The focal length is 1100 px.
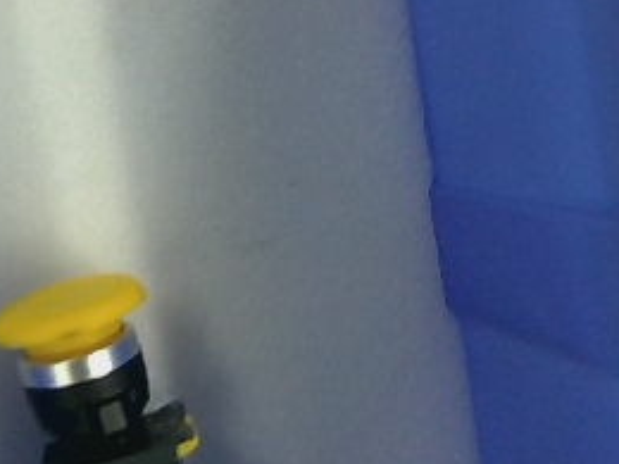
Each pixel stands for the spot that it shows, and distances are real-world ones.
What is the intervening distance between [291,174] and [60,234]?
2.49 inches

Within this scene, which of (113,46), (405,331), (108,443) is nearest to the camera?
(108,443)

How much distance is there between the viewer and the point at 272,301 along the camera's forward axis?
0.30 meters

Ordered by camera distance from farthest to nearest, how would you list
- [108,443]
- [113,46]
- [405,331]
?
1. [405,331]
2. [113,46]
3. [108,443]

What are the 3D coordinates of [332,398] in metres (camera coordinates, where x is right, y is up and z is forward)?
(0.005, -0.044, 0.305)

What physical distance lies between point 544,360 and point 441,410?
2.18 inches

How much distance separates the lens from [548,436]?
0.887ft

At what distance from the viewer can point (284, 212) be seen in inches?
11.69

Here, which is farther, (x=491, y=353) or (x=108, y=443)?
(x=491, y=353)

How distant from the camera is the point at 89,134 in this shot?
28.4cm

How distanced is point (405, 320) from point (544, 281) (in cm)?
6.1

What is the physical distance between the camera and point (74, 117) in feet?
0.93

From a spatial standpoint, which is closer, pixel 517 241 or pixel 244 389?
pixel 517 241

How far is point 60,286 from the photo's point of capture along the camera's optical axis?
28.0 centimetres

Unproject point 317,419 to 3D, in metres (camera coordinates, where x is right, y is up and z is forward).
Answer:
(0.002, -0.050, 0.305)

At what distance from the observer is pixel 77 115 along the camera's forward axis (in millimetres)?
283

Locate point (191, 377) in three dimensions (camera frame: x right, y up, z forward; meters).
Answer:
(-0.031, -0.039, 0.296)

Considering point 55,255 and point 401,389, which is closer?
point 55,255

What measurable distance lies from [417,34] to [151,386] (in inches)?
4.62

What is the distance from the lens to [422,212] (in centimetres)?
30.4

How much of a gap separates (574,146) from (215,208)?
10.1 centimetres

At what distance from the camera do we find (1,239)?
0.28 metres

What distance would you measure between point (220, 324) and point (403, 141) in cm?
6.9
